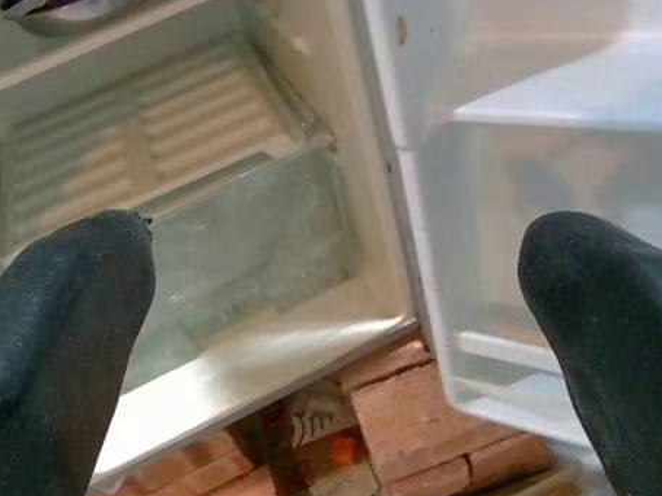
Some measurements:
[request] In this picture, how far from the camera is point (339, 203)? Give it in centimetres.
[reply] Somewhere near 68.7 centimetres.
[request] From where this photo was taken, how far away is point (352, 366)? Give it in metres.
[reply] Looks like 0.741 metres.
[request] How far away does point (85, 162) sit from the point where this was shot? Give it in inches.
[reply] Its depth is about 24.7 inches.
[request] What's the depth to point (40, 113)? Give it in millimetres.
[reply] 714 millimetres or so.
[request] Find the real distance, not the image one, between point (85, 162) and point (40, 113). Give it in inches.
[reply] Best guess: 5.9 inches.
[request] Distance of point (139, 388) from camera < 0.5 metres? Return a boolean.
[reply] False
